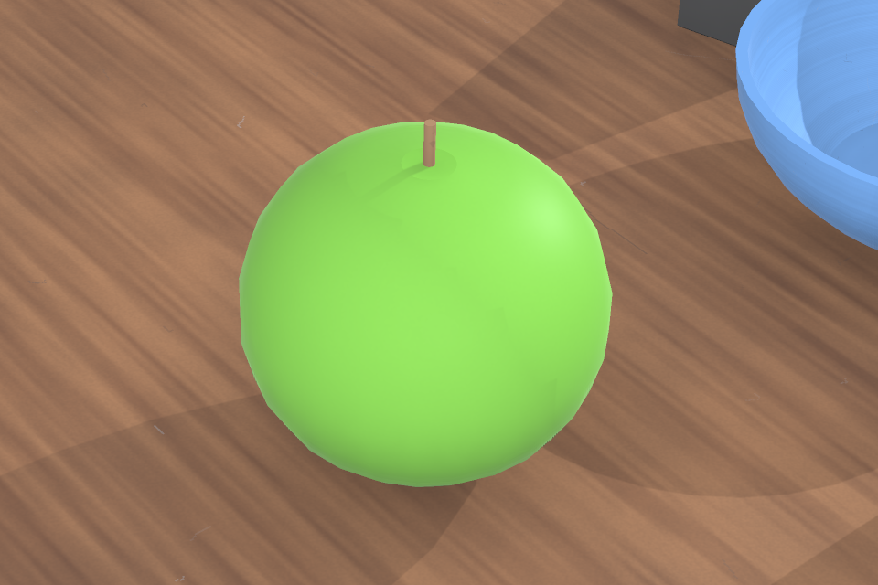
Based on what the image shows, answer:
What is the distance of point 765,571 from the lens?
1.645ft

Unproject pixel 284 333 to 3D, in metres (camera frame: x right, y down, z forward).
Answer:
(-0.032, 0.008, 0.483)

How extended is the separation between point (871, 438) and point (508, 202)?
0.112 metres

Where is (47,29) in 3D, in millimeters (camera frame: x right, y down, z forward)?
(-110, -74, 662)

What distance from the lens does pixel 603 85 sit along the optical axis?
647 millimetres

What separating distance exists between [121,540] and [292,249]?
2.96 inches

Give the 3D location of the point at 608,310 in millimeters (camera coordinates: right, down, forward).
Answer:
(36, 4, 502)

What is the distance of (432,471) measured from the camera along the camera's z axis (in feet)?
1.609

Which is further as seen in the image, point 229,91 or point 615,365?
point 229,91

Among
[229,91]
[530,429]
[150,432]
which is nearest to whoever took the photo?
[530,429]

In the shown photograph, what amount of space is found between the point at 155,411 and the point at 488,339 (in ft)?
0.326

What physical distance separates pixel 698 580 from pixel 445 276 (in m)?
0.088

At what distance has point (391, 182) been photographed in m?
0.483

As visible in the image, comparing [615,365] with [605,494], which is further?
[615,365]

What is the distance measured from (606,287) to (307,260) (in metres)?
0.066

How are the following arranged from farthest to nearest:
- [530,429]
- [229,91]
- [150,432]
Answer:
[229,91], [150,432], [530,429]

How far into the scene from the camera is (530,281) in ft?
1.566

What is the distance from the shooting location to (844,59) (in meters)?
0.630

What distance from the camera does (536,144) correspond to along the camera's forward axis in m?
0.624

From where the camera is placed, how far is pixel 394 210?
47.8 centimetres

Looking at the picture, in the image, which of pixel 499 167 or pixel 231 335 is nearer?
pixel 499 167

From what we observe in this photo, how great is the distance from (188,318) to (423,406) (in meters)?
0.105

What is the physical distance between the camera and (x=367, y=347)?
47.3 centimetres
